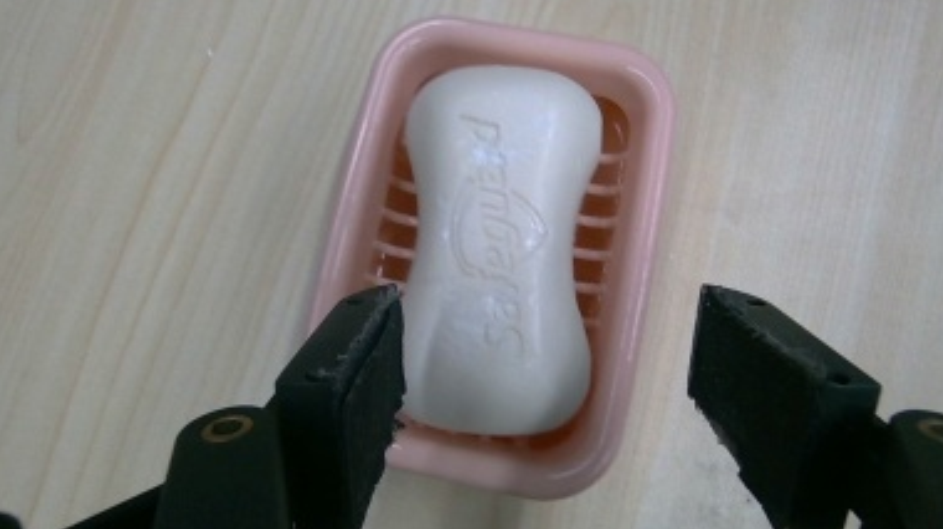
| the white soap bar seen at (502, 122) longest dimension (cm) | 8.8 |
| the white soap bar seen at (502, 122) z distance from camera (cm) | 12.7 |
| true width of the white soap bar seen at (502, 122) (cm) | 3.6 |
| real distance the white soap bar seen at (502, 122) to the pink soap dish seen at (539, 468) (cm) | 8.4 |
